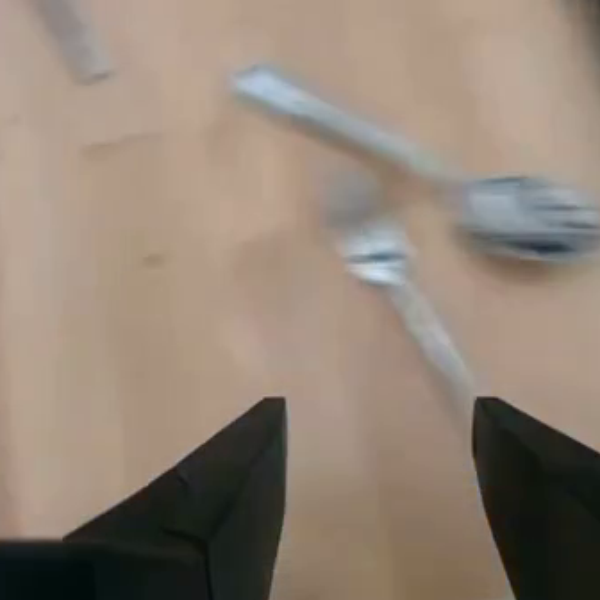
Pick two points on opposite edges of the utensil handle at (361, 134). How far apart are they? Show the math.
Actual size ≈ 12.1 cm
Opposite edges: (238, 73), (456, 182)
Size in the image = √((456 - 238)² + (182 - 73)²) = 244 px
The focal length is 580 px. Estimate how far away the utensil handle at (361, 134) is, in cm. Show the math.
Depth = focal length · actual size / size in the image = 580 · 12.1 / 244 = 28.8 cm
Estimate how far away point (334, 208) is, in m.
0.263
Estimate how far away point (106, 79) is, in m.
0.285
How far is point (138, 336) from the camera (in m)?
0.248
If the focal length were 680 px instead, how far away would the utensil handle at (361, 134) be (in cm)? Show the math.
Depth = focal length · actual size / size in the image = 680 · 12.1 / 244 = 33.7 cm
